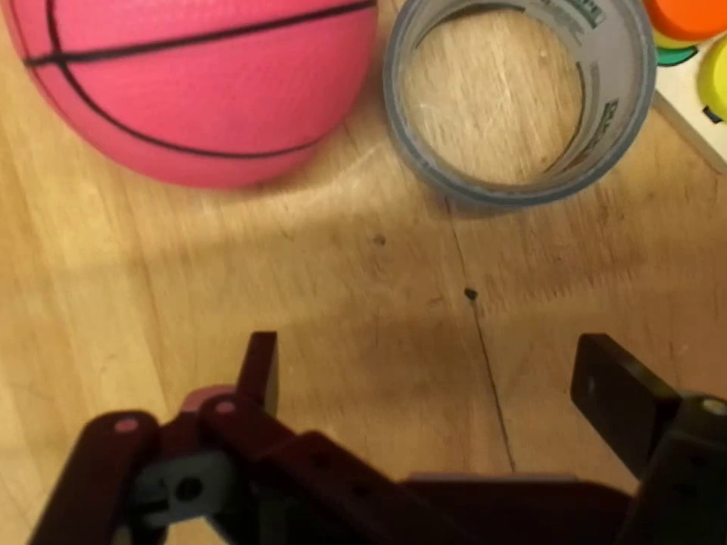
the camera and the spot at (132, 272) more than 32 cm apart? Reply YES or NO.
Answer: NO
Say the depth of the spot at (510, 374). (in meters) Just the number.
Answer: 0.257
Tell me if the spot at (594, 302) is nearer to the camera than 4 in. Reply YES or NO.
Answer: NO
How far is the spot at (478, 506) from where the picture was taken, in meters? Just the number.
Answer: 0.091
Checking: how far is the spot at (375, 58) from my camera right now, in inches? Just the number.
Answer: 9.6
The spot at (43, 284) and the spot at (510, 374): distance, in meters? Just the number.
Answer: 0.225
